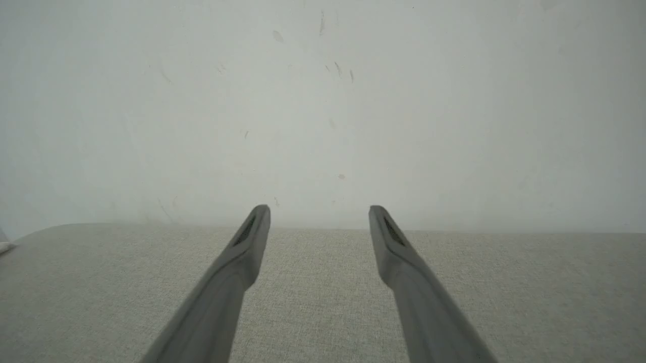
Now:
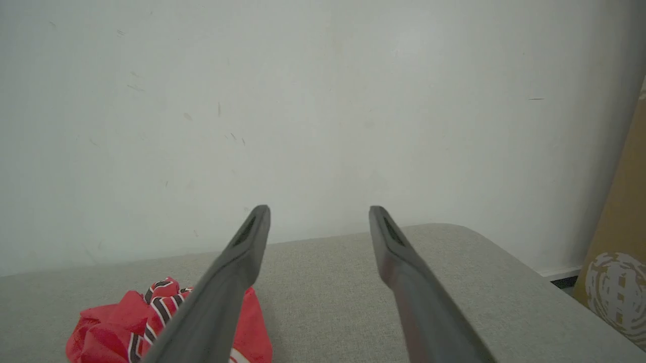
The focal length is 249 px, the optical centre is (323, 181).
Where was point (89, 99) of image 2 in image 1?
[155, 16]
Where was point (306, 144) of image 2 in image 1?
[447, 84]
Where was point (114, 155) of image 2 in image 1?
[185, 94]
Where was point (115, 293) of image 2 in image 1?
[170, 275]
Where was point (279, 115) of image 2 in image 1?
[410, 33]
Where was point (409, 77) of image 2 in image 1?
out of view
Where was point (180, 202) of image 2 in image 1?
[258, 160]
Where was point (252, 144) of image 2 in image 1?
[360, 82]
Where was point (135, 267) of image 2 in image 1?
[202, 237]
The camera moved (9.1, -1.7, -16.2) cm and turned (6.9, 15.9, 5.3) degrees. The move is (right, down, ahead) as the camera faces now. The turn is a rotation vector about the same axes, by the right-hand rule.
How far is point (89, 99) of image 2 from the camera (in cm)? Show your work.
Same point in image 1: (155, 16)
Lens distortion: too large to triangulate
Depth ≈ 45.1 cm
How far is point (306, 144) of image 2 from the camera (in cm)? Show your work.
Same point in image 1: (447, 84)
Lens distortion: small
Corrected for the turn = (447, 84) rotated by (-6.9, -15.9, -5.3) degrees = (360, 117)
Disparity in x = 360 - 306 = 54 px
Pixels from centre = 360 - 323 = 37 px
Depth = (focal length · move right - pixels from centre · move ahead) / disparity = (249 · 9.1 - 37 · (-16.2)) / 54 = (2265.9 - (-599.4)) / 54 = 2865.3 / 54 = 53.1 cm
